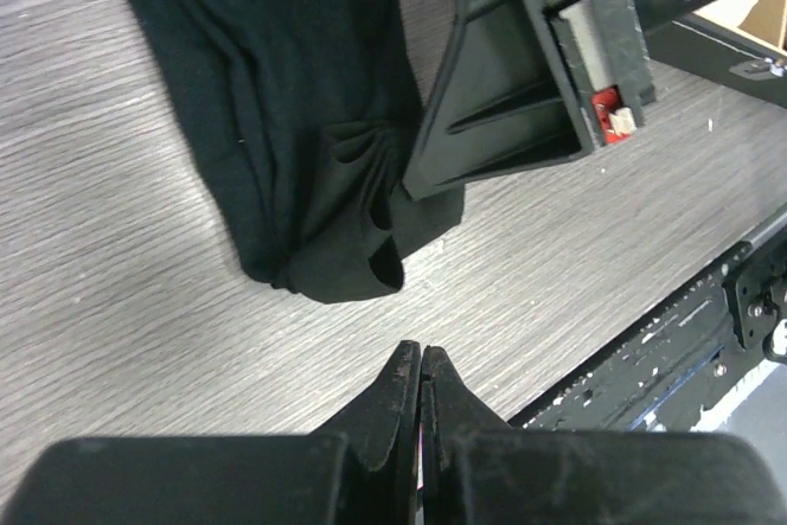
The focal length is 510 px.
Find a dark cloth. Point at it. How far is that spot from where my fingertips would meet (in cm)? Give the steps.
Where the fingertips would meet: at (417, 349), depth ~ 14.9 cm
Dark cloth: at (288, 74), depth ~ 20.6 cm
Ahead = object depth - fingertip depth = 20.6 - 14.9 = 5.7 cm
Right of the fingertips ~ -5.3 cm
Down from the fingertips ~ -10.4 cm
Straight-line distance = sqrt(ahead**2 + right**2 + down**2) = sqrt(5.7**2 + (-5.3)**2 + (-10.4)**2) = 13.0 cm
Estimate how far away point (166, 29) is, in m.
0.19
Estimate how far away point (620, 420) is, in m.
0.35
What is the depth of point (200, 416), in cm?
21.6
